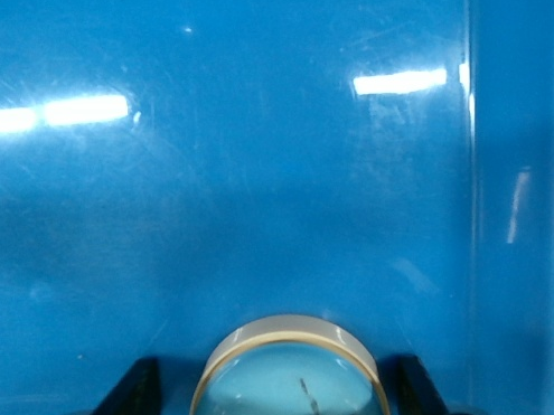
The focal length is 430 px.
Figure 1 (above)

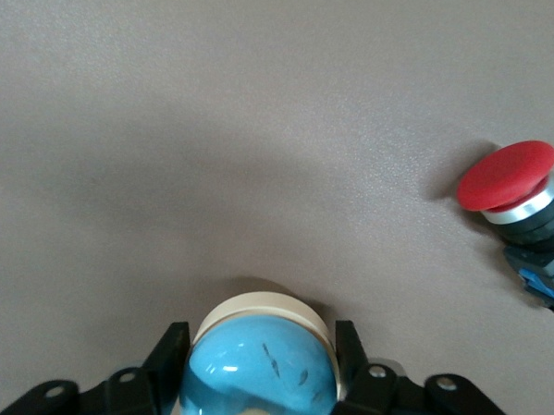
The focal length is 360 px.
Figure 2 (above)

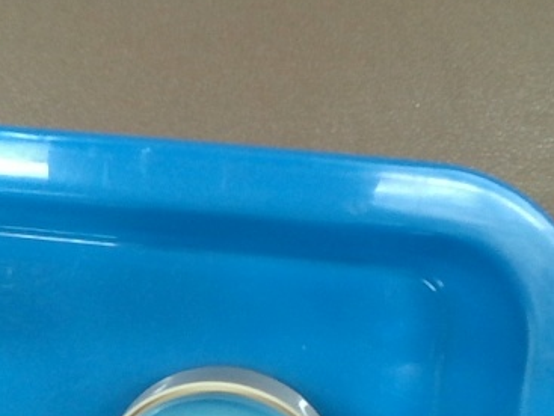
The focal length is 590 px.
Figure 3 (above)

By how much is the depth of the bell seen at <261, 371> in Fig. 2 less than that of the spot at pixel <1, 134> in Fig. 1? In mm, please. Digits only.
22
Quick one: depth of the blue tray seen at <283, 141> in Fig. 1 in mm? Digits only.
135
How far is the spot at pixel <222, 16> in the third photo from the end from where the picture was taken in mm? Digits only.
131
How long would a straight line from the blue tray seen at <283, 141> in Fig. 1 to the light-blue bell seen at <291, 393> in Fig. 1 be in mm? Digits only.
73
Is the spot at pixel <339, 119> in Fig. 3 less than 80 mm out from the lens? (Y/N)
N.
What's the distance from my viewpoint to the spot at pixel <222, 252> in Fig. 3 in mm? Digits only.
146
